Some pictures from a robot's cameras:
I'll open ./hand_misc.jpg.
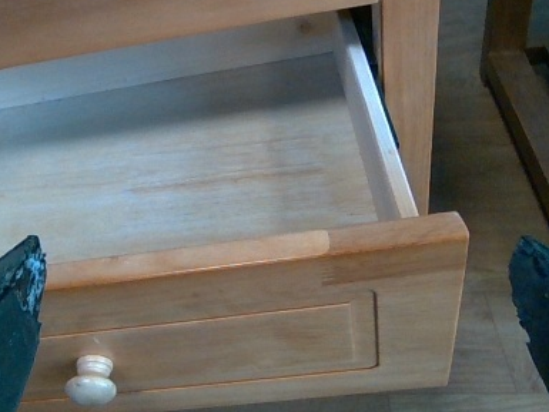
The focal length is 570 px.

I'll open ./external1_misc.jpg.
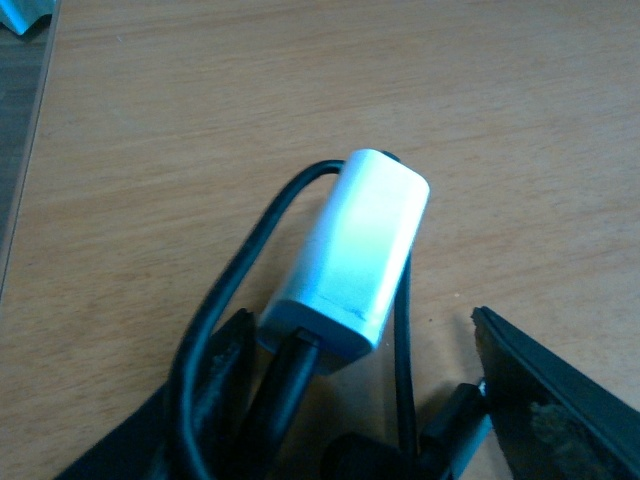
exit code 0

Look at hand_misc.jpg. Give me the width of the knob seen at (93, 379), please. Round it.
2cm
